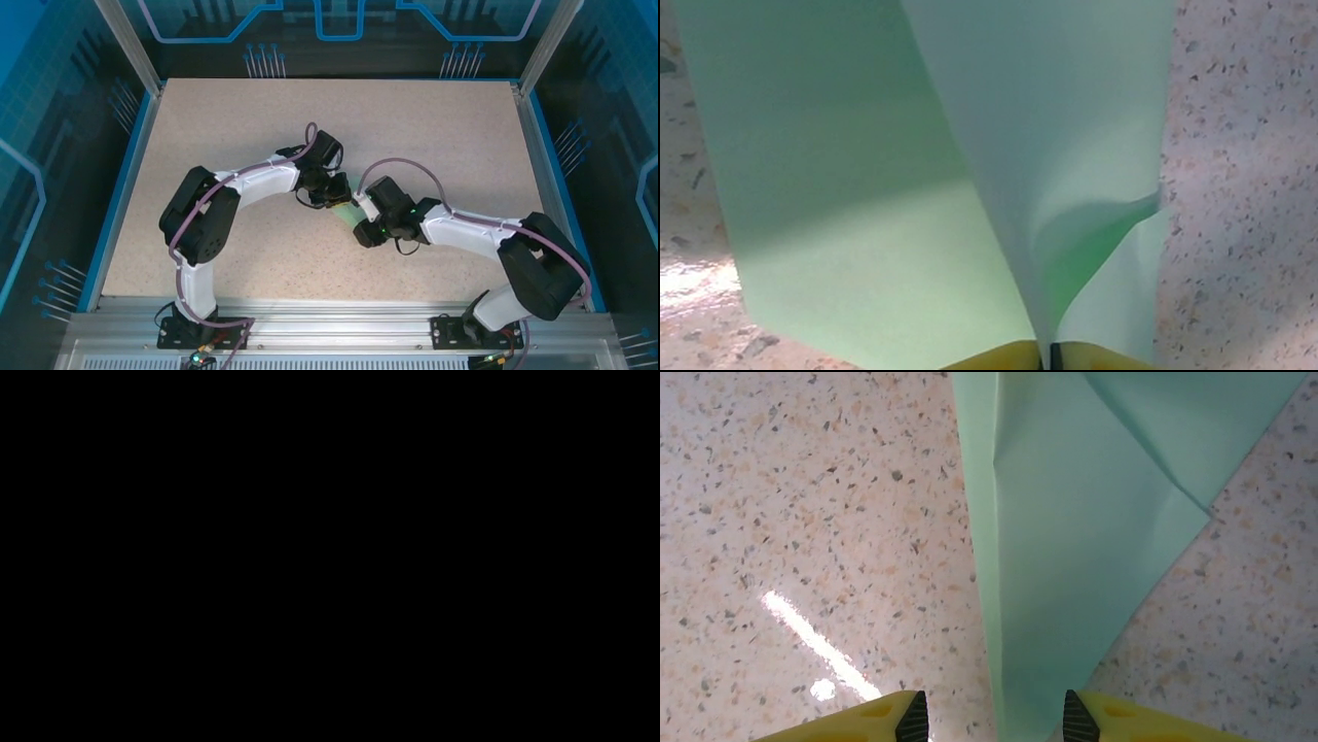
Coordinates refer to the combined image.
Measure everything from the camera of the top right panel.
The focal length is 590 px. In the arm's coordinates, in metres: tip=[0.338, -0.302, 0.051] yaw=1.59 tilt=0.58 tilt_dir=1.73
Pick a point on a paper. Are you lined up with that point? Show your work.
Paper: pixel (953, 15)
Where the gripper would land: (956, 259)
Offset right in the picture ≈ 0.003 m
Offset up in the picture ≈ 0.049 m
Picture right, in the arm's axes = (cos(yaw), sin(yaw)) = (cos(1.59), sin(1.59)) = (-0.019, 1.000)
Picture up, in the arm's axes = (-sin(yaw), cos(yaw)) = (-1.000, -0.019)
Move = offset right · picture right + offset up · picture up = 0.003 · (-0.019, 1.000) + 0.049 · (-1.000, -0.019) = (-0.049, 0.002) m
Target = tip + move = (0.338, -0.302) + (-0.049, 0.002) = (0.289, -0.300) m
Distance to move = √((-0.049)² + 0.002²) = 0.049 m
Lined up (within 0.02 m)? 0.049 ≥ 0.02, so no
